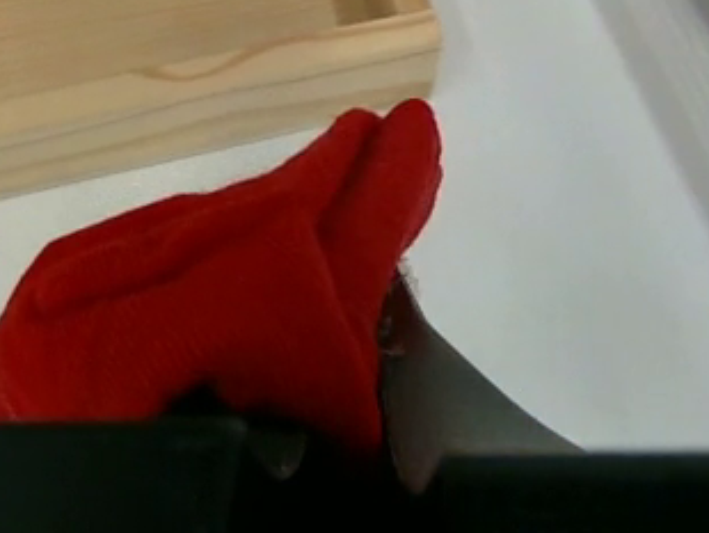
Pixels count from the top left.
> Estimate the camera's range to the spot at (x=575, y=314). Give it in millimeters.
381 mm
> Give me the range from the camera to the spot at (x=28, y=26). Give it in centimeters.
41.6 cm
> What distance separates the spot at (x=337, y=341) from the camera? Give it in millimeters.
96 mm
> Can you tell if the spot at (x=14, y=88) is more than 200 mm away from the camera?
yes
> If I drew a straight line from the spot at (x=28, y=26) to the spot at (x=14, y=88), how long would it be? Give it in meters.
0.035 m
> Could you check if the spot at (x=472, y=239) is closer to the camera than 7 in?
no
